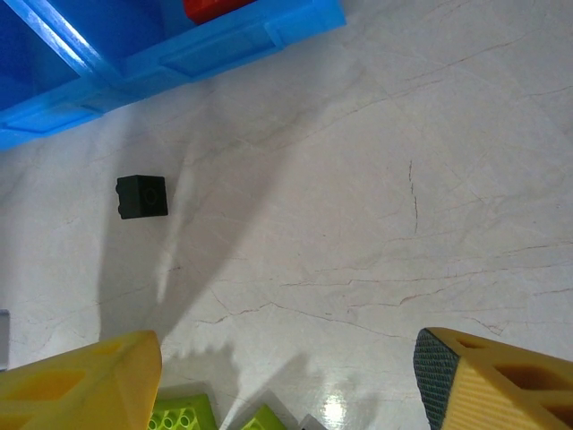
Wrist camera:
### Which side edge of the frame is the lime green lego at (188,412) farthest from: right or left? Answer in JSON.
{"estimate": "right"}

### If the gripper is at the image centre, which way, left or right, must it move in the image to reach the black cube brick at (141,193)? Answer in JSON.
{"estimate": "left"}

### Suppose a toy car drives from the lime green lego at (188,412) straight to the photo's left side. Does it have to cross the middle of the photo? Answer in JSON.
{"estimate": "no"}

